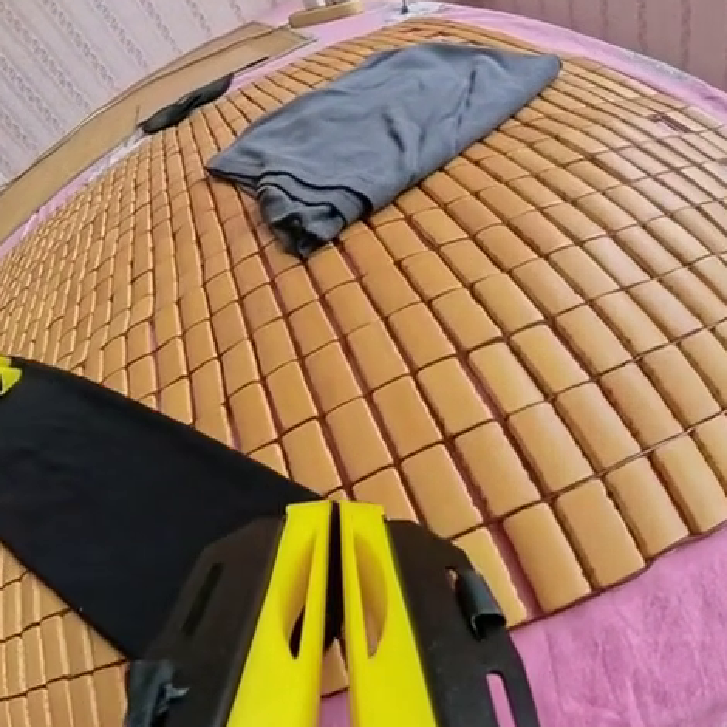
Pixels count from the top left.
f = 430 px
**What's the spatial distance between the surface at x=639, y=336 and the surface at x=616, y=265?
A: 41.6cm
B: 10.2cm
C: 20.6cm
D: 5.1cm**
D

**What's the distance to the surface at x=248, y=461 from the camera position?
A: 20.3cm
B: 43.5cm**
A

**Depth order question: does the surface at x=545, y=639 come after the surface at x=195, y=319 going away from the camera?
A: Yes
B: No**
B

